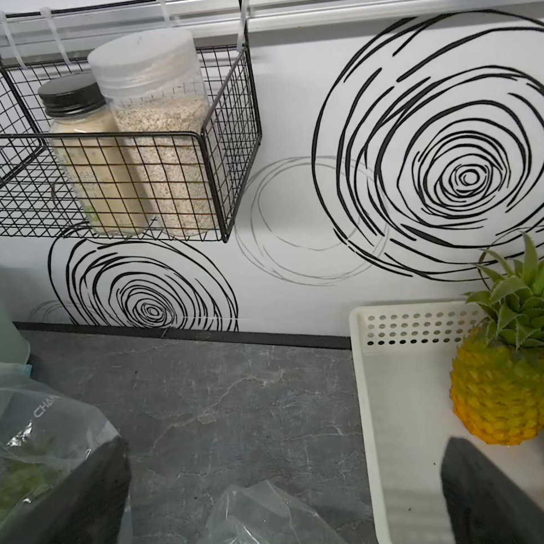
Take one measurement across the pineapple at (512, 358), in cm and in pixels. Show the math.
Actual size: about 19.6 cm
Edges: (489, 442), (540, 261)
Apparent size = sqrt((540 - 489)^2 + (442 - 261)^2) = 188 px
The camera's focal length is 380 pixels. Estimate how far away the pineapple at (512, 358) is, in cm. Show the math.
Depth = focal length * actual size / apparent size = 380 * 19.6 / 188 = 39.6 cm
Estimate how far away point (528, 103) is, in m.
0.363
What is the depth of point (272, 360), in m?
0.548
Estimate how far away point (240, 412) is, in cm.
49.1
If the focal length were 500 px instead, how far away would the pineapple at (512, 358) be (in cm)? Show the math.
Depth = focal length * actual size / apparent size = 500 * 19.6 / 188 = 52.1 cm
